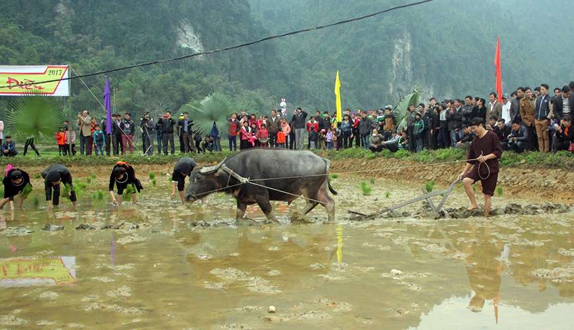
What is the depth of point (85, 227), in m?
9.539
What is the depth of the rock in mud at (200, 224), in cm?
972.7
